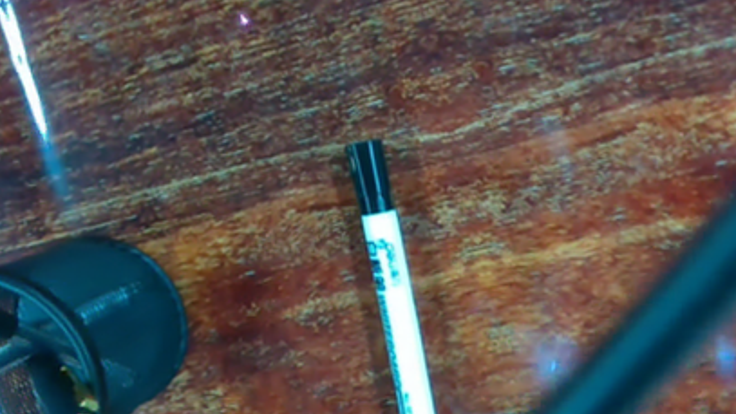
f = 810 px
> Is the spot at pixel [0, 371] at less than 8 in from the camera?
No.
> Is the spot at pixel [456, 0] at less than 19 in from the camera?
Yes.
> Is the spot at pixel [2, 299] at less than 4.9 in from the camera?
No.
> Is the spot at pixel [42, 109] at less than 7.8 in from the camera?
No.
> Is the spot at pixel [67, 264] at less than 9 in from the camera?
No.
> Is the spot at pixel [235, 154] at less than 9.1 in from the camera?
No.
